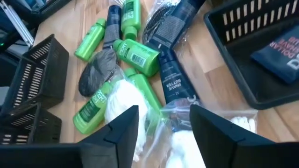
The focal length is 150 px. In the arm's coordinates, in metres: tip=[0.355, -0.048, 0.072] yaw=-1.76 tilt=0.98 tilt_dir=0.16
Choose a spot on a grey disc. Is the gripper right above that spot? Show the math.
Grey disc: at (97, 70)
Where the gripper would land: (188, 128)
Offset right in the picture ≈ -0.151 m
Offset up in the picture ≈ 0.121 m
Picture right, in the arm's axes = (cos(yaw), sin(yaw)) = (cos(-1.76), sin(-1.76)) = (-0.188, -0.982)
Picture up, in the arm's axes = (-sin(yaw), cos(yaw)) = (0.982, -0.188)
Move = offset right × picture right + offset up × picture up = -0.151 × (-0.188, -0.982) + 0.121 × (0.982, -0.188) = (0.147, 0.126) m
Goal = tip + move = (0.355, -0.048) + (0.147, 0.126) = (0.502, 0.078) m
Length of the move = √(0.147² + 0.126²) = 0.194 m
Lined up (within 0.02 m)? 0.194 ≥ 0.02, so no
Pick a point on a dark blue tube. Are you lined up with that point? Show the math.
Dark blue tube: at (172, 76)
Where the gripper would land: (188, 128)
Offset right in the picture ≈ -0.011 m
Offset up in the picture ≈ 0.063 m
Picture right, in the arm's axes = (cos(yaw), sin(yaw)) = (cos(-1.76), sin(-1.76)) = (-0.188, -0.982)
Picture up, in the arm's axes = (-sin(yaw), cos(yaw)) = (0.982, -0.188)
Move = offset right × picture right + offset up × picture up = -0.011 × (-0.188, -0.982) + 0.063 × (0.982, -0.188) = (0.064, -0.001) m
Goal = tip + move = (0.355, -0.048) + (0.064, -0.001) = (0.419, -0.049) m
Length of the move = √(0.064² + (-0.001)²) = 0.064 m
Lined up (within 0.02 m)? 0.064 ≥ 0.02, so no
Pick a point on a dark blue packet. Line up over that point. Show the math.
Dark blue packet: at (280, 46)
Where the gripper would land: (188, 128)
Offset right in the picture ≈ 0.103 m
Offset up in the picture ≈ 0.073 m
Picture right, in the arm's axes = (cos(yaw), sin(yaw)) = (cos(-1.76), sin(-1.76)) = (-0.188, -0.982)
Picture up, in the arm's axes = (-sin(yaw), cos(yaw)) = (0.982, -0.188)
Move = offset right × picture right + offset up × picture up = 0.103 × (-0.188, -0.982) + 0.073 × (0.982, -0.188) = (0.052, -0.115) m
Goal = tip + move = (0.355, -0.048) + (0.052, -0.115) = (0.407, -0.163) m
Length of the move = √(0.052² + (-0.115)²) = 0.126 m
Lined up before moving (within 0.02 m)? 0.126 ≥ 0.02, so no
